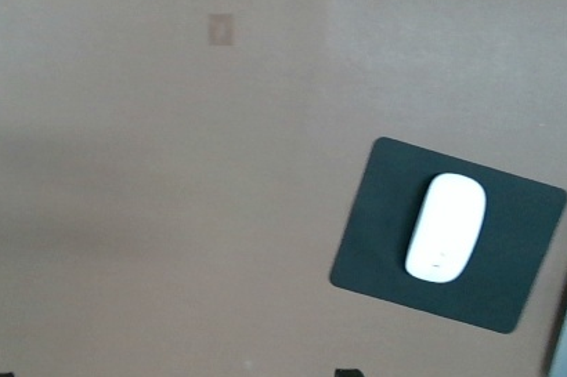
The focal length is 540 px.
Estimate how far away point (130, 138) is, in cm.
54.1
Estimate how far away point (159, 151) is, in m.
0.542
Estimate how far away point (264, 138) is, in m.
0.536
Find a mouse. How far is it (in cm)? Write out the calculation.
Position in the image: (454, 203)
Opposite edges: (430, 280), (465, 175)
Apparent size = √((465 − 430)² + (280 − 175)²) = 111 px
Physical size ≈ 10.9 cm
Distance from the camera = focal length × physical size ÷ apparent size = 540 × 10.9 ÷ 111 = 53.0 cm
